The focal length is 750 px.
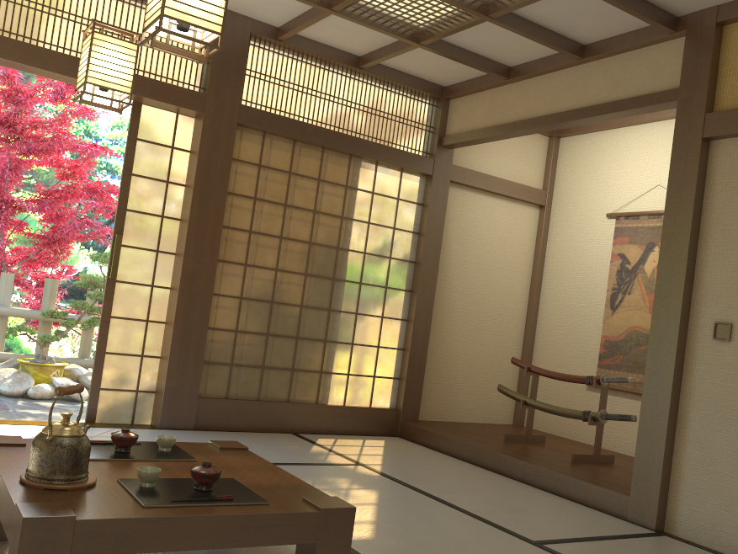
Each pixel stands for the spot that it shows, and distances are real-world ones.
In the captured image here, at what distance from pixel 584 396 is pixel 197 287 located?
3.45m

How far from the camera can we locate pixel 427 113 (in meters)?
6.42

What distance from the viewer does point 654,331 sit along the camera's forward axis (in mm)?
4322

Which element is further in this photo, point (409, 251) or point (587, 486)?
point (409, 251)

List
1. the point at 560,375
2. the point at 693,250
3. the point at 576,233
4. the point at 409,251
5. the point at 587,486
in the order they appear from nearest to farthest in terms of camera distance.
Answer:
the point at 693,250 < the point at 587,486 < the point at 560,375 < the point at 409,251 < the point at 576,233

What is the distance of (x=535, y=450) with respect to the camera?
5.59 metres

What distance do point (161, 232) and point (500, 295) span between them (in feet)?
10.4

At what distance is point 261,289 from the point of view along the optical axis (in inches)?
222

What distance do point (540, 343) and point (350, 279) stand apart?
81.9 inches

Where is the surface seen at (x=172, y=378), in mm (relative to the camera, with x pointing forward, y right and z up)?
(5187, -1366, -707)

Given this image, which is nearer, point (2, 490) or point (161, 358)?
point (2, 490)

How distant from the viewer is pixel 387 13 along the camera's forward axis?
16.2ft

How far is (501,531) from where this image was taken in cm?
367

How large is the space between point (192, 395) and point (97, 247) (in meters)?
6.52

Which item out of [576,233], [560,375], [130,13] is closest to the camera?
[130,13]

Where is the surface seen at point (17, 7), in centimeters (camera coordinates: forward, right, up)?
(469, -220, 169)

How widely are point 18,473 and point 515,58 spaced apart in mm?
4478

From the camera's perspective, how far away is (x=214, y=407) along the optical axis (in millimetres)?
5406

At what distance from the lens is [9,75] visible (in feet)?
21.7

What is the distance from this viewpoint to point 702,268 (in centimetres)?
421

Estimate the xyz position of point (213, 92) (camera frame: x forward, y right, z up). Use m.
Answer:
(5.29, -1.10, 1.31)

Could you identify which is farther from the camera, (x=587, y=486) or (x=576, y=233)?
(x=576, y=233)

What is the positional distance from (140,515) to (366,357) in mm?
4157
